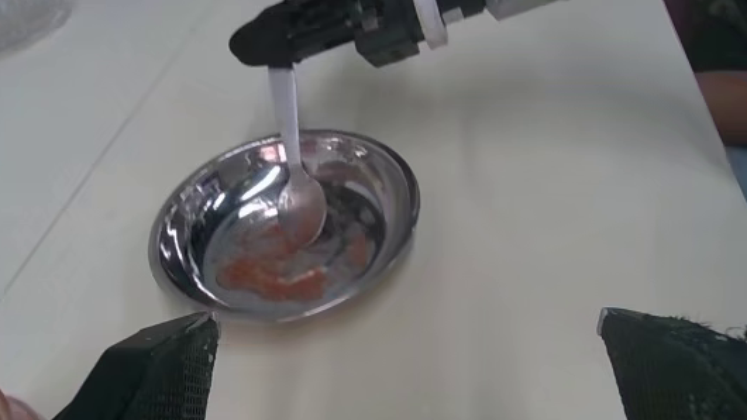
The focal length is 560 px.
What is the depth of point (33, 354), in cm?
27.6
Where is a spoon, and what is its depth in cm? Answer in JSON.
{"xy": [300, 202], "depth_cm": 31.5}
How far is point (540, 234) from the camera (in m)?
0.278
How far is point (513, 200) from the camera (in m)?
0.296
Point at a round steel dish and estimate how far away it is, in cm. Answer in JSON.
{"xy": [219, 251], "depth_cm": 30.1}
